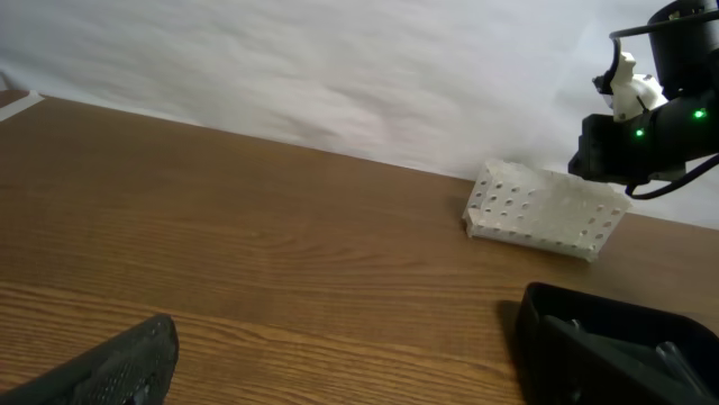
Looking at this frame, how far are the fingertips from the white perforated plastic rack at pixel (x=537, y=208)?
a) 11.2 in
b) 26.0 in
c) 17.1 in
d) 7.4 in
c
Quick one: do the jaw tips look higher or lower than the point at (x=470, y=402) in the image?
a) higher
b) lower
a
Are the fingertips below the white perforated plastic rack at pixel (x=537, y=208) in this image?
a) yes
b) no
a
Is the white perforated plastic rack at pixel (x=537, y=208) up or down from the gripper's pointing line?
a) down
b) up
a
